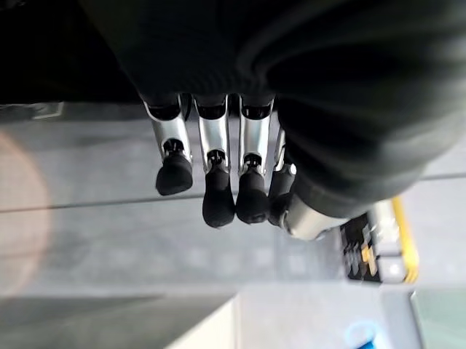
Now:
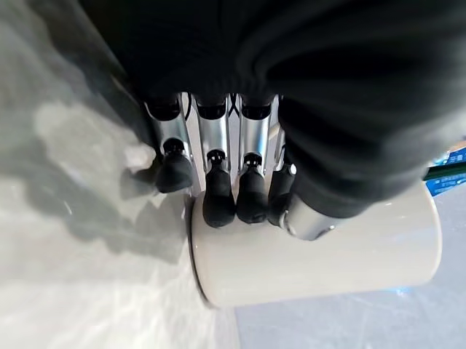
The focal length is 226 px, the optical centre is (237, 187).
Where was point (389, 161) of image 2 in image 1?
on the gripper
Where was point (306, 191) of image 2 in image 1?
on the gripper
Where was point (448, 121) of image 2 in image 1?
on the gripper
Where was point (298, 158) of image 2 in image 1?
on the gripper
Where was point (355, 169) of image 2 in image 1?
on the gripper
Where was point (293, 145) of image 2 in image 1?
on the gripper
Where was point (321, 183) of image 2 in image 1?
on the gripper
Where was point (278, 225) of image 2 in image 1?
on the gripper
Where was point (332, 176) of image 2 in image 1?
on the gripper
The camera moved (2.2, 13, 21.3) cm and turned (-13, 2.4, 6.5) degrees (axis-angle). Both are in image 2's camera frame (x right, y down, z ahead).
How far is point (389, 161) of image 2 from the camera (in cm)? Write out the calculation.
Match in image 1: it moves with the camera, so can't triangulate
Depth by eye ≈ 5.6 cm
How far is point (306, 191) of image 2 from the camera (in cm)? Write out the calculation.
Match in image 1: it moves with the camera, so can't triangulate
Depth by eye ≈ 8.3 cm
